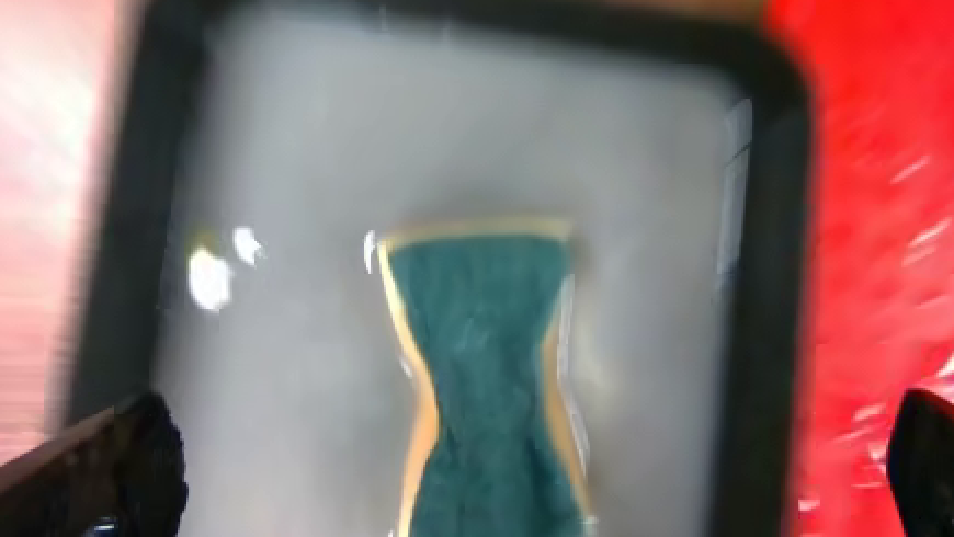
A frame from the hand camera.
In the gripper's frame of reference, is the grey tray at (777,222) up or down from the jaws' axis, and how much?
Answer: It's 32 mm down in the gripper's frame.
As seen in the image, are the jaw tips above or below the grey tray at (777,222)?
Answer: The jaw tips appear below the grey tray at (777,222) in the image.
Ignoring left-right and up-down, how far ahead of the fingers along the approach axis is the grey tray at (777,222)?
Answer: Close to 114 mm.
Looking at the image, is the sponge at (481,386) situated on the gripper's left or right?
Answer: That's left.
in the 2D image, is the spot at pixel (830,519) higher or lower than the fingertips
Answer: In the 2D image, the spot at pixel (830,519) appears lower than the fingertips.
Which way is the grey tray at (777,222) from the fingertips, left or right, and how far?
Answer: From here, 72 mm right.
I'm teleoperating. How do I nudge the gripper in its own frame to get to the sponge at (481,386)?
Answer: Move 14 mm left, 60 mm down and 74 mm forward.
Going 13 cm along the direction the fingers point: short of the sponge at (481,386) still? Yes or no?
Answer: no
